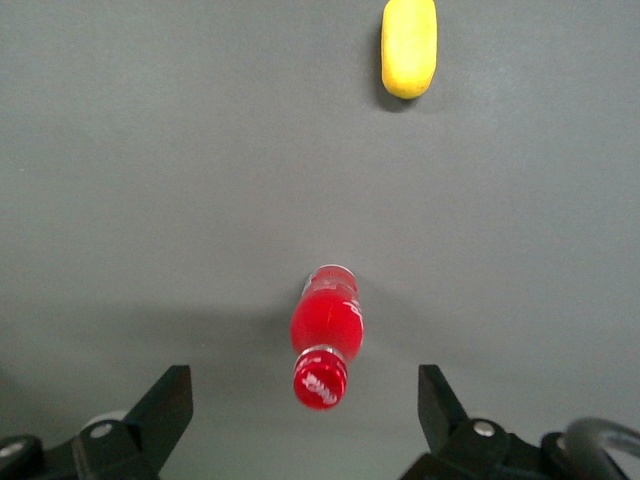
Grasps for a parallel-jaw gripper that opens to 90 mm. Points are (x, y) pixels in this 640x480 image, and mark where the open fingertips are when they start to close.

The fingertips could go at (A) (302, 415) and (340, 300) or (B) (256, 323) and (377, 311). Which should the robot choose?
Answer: A

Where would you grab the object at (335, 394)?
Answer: [[278, 357], [364, 362]]

